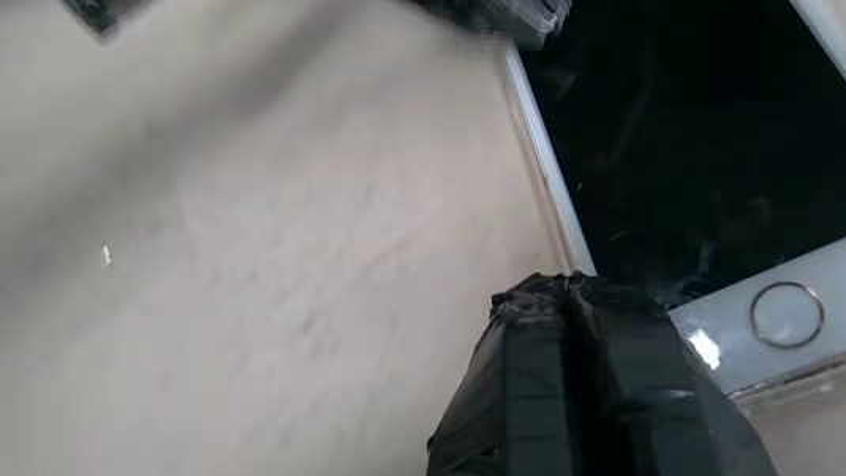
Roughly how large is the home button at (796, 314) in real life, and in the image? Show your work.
Actual size ≈ 1.0 cm
Endpoints: (750, 314), (824, 314)
Size in the image = 824 - 750 = 74 px
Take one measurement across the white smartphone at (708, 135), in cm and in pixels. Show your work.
Actual size ≈ 5.6 cm
Endpoints: (563, 234), (844, 44)
Size in the image = √((844 - 563)² + (234 - 44)²) = 339 px
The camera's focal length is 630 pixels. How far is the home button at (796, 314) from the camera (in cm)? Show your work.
Distance from the camera = focal length · actual size / size in the image = 630 · 1.0 / 74 = 8.5 cm
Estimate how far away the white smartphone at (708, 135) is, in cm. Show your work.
Distance from the camera = focal length · actual size / size in the image = 630 · 5.6 / 339 = 10.4 cm
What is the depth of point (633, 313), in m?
0.081
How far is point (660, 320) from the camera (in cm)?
8.0
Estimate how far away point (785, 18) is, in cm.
10.6
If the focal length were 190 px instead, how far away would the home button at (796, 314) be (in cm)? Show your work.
Distance from the camera = focal length · actual size / size in the image = 190 · 1.0 / 74 = 2.6 cm
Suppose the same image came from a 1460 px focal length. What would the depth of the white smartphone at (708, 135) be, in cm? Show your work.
Distance from the camera = focal length · actual size / size in the image = 1460 · 5.6 / 339 = 24.1 cm
